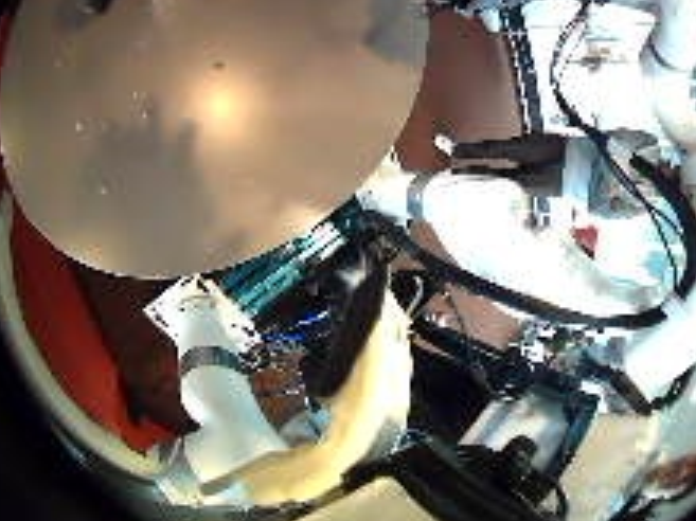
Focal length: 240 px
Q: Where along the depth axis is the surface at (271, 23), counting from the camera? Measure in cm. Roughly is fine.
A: I'd estimate 23 centimetres.
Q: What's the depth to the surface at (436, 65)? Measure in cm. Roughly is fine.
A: Somewhere near 125 centimetres.
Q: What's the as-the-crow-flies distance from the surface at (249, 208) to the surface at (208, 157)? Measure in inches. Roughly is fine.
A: 4 inches
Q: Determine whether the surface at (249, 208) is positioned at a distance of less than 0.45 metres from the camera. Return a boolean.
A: True
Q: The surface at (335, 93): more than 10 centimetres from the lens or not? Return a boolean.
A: True
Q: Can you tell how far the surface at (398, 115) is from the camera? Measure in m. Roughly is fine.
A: The depth is 0.40 metres.
